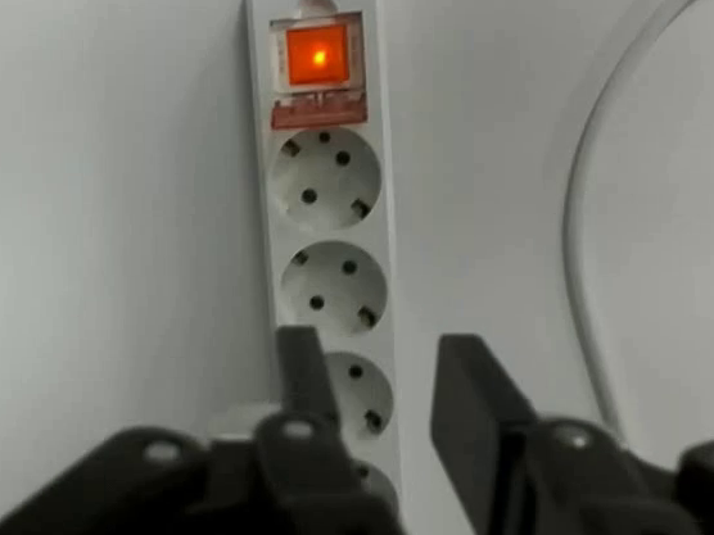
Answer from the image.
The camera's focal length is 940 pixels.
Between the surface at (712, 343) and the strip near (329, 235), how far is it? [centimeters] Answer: 15.8 centimeters.
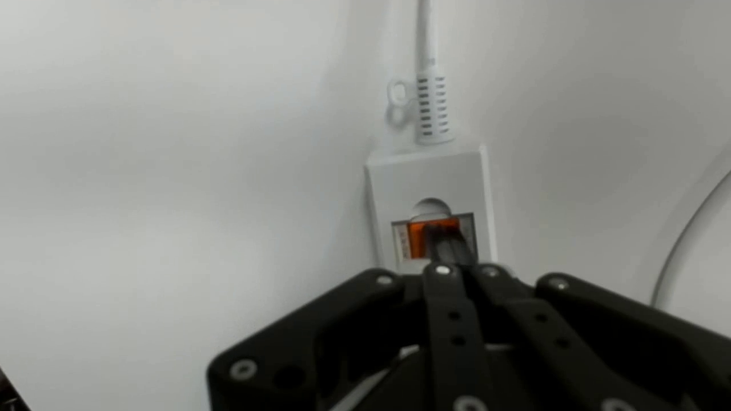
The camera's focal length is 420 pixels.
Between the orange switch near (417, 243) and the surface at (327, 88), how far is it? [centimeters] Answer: 8.5 centimeters.
